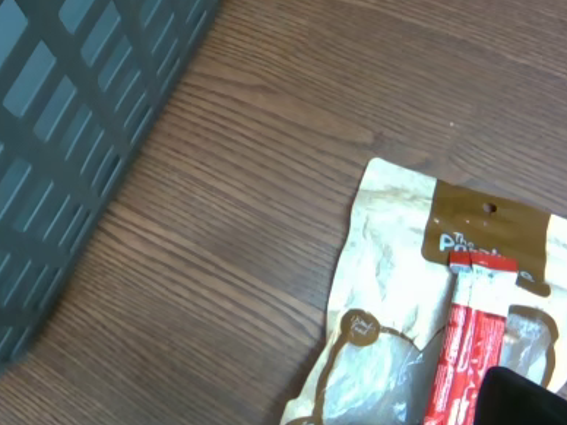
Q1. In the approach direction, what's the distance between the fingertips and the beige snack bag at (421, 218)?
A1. The beige snack bag at (421, 218) is 20 cm ahead.

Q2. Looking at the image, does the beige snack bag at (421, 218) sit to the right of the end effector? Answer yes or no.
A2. Yes.

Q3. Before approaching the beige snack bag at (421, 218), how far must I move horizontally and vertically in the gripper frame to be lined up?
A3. The in-plane displacement from the gripper axis to the beige snack bag at (421, 218) amounts to 13 cm to the right and 5 cm down.

